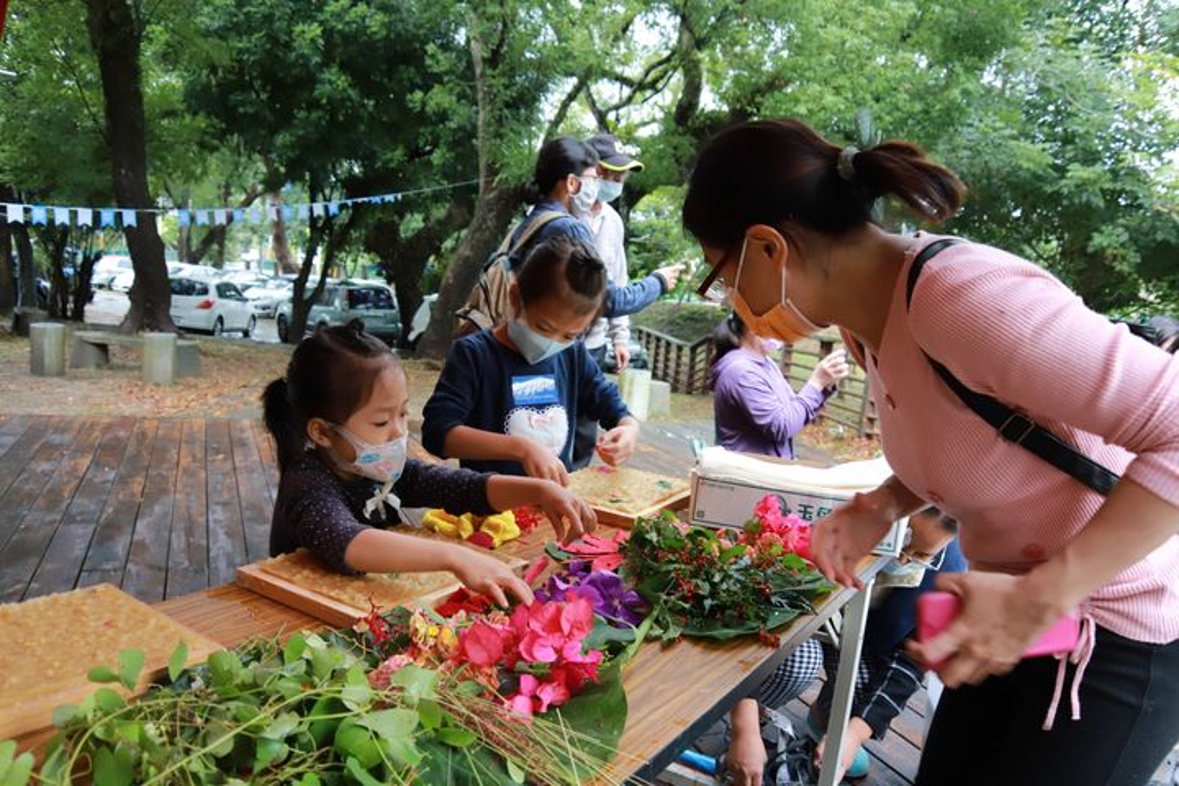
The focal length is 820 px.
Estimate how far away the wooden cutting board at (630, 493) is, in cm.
252.1
